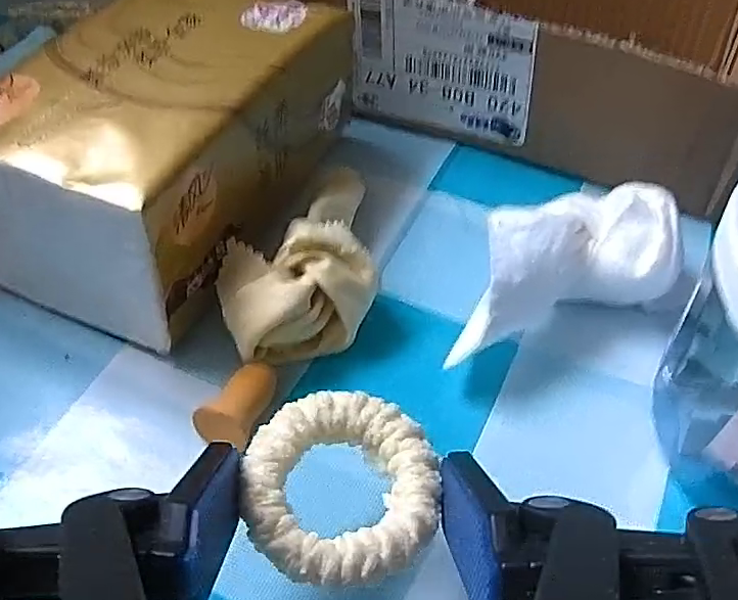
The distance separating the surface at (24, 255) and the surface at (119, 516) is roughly 155 millimeters.
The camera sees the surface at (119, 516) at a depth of 92 millimeters.
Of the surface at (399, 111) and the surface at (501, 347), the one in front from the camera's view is the surface at (501, 347).
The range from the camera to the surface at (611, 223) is 232 millimeters.
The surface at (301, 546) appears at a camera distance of 130 millimeters.
